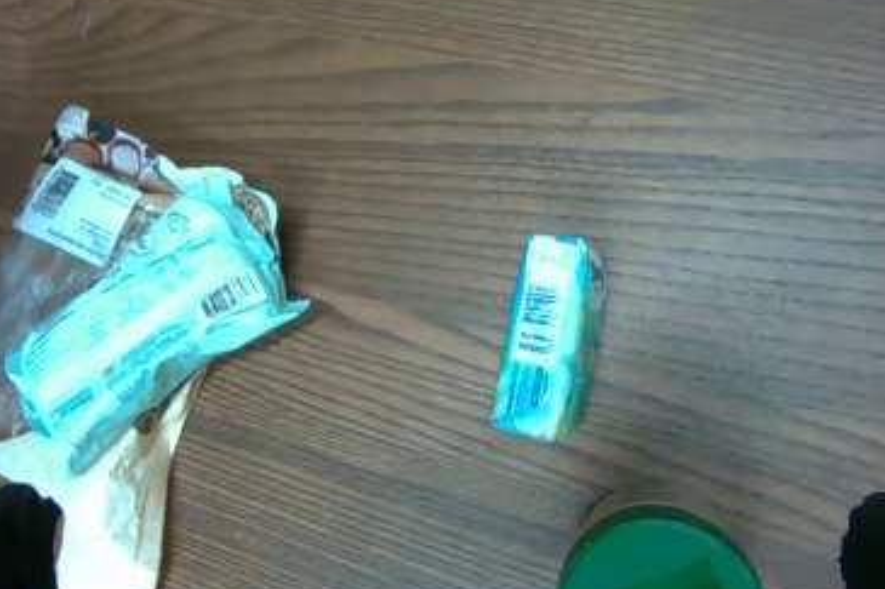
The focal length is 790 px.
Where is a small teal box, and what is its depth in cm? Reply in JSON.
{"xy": [561, 284], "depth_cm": 29.1}
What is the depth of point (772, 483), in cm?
31.2
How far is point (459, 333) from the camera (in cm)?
35.0
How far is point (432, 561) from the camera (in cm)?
33.6
